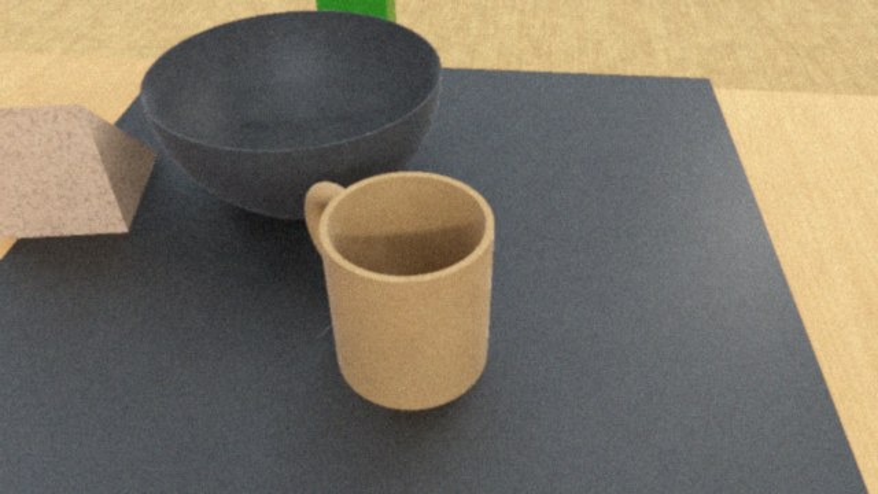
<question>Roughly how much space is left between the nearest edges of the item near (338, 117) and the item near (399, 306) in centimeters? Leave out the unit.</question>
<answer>1.3</answer>
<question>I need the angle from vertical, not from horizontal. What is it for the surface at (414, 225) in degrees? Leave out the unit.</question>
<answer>0</answer>
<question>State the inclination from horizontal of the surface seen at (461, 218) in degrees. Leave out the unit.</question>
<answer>90</answer>
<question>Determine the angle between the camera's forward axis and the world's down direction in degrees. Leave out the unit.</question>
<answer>49</answer>
